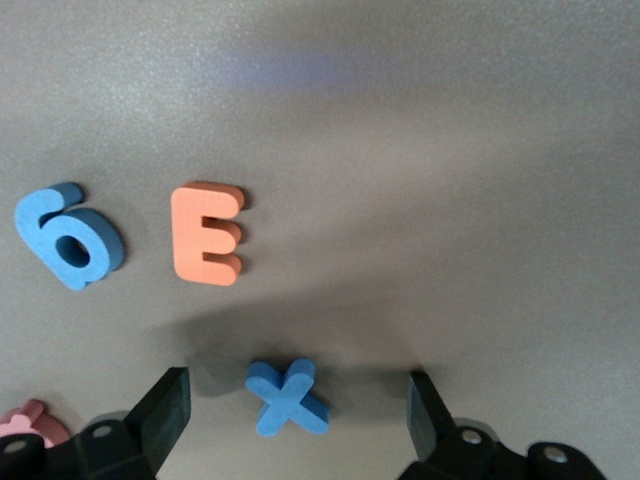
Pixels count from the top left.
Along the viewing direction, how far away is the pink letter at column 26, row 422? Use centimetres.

Roughly 16.1 centimetres from the viewpoint.

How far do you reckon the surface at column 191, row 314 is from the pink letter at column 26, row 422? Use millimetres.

Around 92 millimetres, point to point.

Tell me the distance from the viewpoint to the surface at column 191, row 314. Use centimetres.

Roughly 14.1 centimetres.

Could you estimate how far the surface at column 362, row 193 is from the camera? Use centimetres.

About 11.8 centimetres.

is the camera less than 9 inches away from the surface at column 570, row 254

yes

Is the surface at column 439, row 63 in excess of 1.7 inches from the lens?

yes

